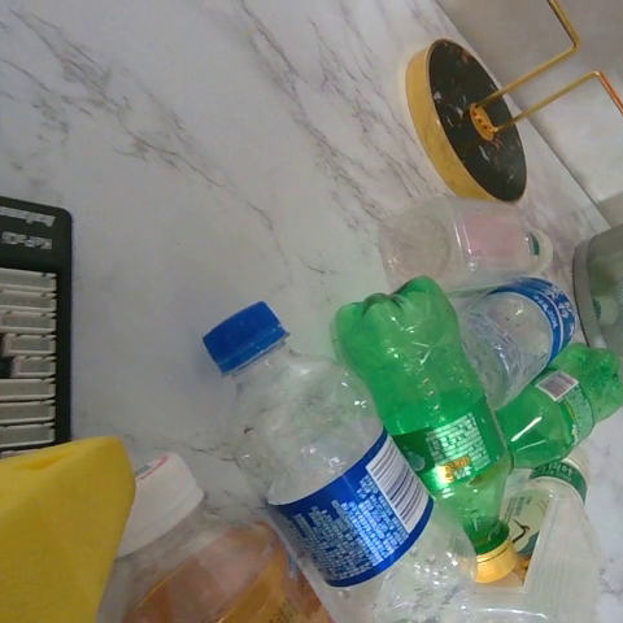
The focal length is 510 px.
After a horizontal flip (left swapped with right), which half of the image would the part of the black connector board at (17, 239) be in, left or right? right
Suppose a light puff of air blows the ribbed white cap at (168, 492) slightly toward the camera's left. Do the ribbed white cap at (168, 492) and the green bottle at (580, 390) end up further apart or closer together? further apart
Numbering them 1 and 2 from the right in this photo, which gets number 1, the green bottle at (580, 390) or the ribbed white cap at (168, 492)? the green bottle
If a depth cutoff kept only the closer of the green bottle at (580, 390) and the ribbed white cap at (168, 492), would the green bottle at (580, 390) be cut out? yes
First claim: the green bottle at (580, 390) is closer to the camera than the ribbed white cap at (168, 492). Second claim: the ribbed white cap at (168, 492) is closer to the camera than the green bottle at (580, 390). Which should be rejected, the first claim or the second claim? the first claim
